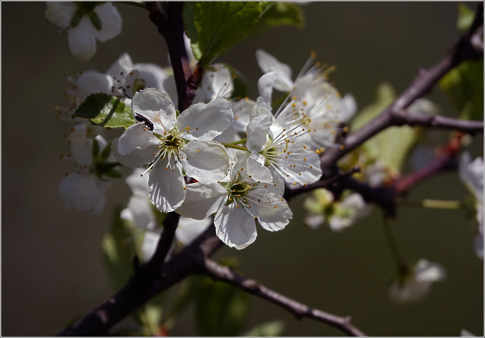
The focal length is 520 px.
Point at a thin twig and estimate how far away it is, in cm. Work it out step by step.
Position in the image: (279, 298)
Opposite edges: (205, 265), (365, 335)
Apparent span = √((365 - 205)² + (335 - 265)²) = 175 px
True span ≈ 4.2 cm
Depth = focal length × true span / apparent span = 520 × 4.2 / 175 = 12.5 cm
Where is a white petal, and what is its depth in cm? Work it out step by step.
Position in the image: (205, 119)
Opposite edges: (178, 129), (231, 110)
Apparent span = √((231 - 178)² + (129 - 110)²) = 56 px
True span ≈ 1.1 cm
Depth = focal length × true span / apparent span = 520 × 1.1 / 56 = 10.2 cm
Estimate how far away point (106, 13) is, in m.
0.12
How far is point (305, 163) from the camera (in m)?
0.11
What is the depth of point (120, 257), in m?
0.16
